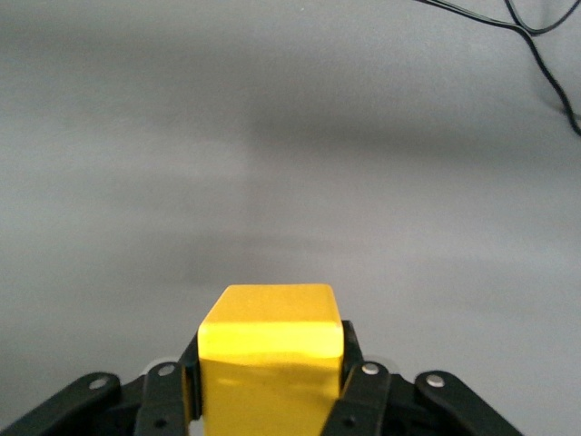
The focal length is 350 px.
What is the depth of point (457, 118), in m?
0.344
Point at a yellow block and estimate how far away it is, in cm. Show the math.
Location: (270, 338)
Edges: (201, 360), (341, 360)
Size in the image = 341 - 201 = 140 px
True size ~ 4.8 cm
Depth = focal length * true size / size in the image = 350 * 4.8 / 140 = 12.0 cm
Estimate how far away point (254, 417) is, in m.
0.122
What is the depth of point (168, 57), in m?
0.342
